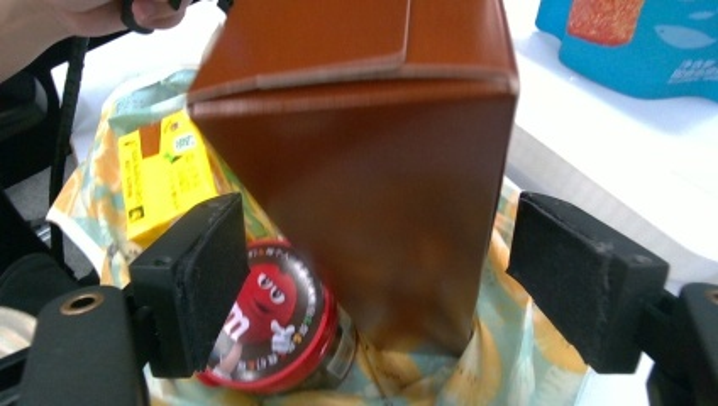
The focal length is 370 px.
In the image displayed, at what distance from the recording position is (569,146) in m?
0.261

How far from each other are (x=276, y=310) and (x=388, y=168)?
0.103 meters

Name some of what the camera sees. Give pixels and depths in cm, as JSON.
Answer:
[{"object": "brown carton", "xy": [373, 170], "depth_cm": 7.2}]

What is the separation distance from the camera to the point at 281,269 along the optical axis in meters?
0.162

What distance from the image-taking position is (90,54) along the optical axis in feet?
1.460

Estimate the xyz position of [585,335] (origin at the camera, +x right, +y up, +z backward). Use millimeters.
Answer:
(46, -27, -75)

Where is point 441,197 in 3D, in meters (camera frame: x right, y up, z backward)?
(0.017, 0.001, -0.077)

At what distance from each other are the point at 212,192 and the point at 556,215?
12.6cm

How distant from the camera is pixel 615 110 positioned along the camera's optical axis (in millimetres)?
272

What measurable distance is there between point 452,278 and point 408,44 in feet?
0.237

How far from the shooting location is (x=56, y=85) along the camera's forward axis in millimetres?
407

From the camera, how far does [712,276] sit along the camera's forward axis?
0.187 meters

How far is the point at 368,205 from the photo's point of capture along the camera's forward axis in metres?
0.083

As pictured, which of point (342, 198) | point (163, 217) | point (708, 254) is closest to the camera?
point (342, 198)

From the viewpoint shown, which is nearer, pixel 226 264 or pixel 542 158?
pixel 226 264

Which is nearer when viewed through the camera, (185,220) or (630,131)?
(185,220)

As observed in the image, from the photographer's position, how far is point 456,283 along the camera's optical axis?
113 mm
